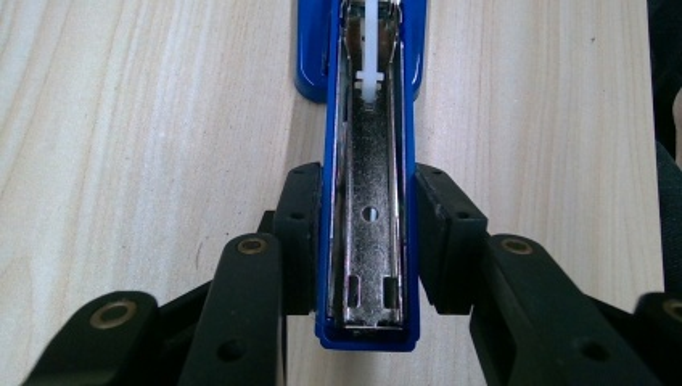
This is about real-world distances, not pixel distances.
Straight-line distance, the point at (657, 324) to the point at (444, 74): 0.115 metres.
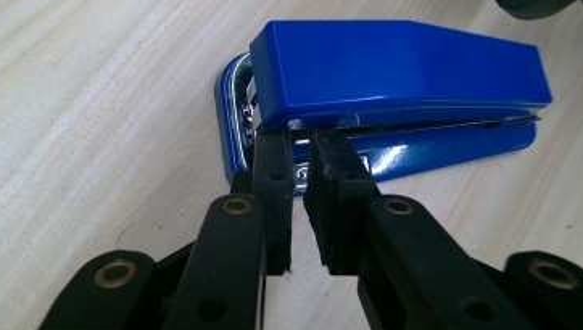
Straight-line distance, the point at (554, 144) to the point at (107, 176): 0.198 metres.
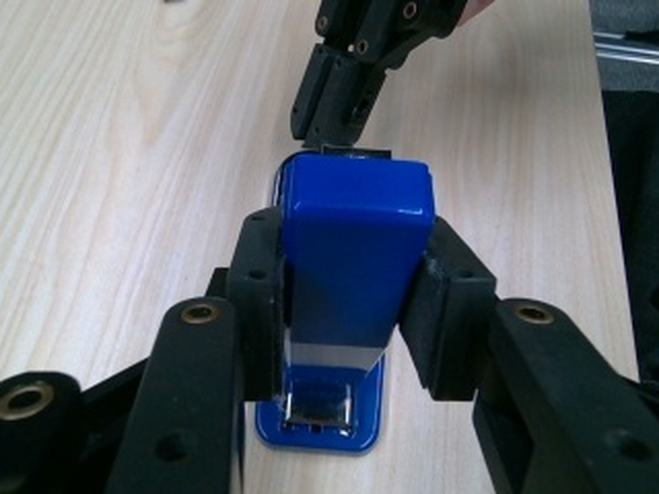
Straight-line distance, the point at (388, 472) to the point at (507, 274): 0.102 metres.
